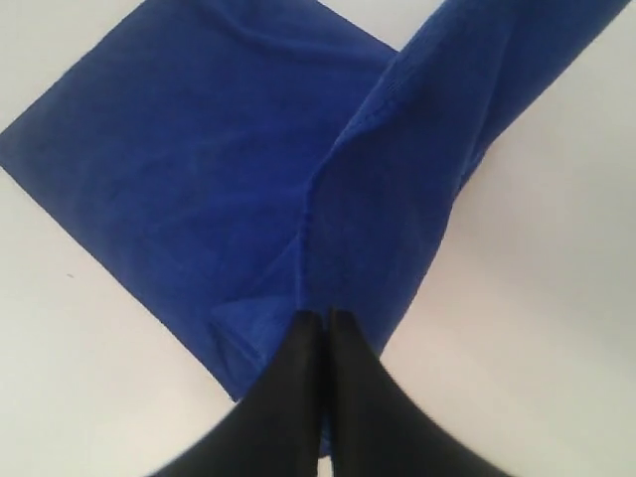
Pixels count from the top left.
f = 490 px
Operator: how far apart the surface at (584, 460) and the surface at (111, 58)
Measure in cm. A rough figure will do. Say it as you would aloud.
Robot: Forty-seven centimetres
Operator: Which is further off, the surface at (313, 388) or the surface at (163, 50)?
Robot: The surface at (163, 50)
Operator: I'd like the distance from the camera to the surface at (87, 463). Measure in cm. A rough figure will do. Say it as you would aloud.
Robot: Thirty-five centimetres
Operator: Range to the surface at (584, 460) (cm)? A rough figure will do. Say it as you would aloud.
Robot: Thirty-one centimetres
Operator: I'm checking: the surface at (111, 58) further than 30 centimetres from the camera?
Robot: Yes
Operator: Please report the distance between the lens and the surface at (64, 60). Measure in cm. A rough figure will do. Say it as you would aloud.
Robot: Forty-five centimetres
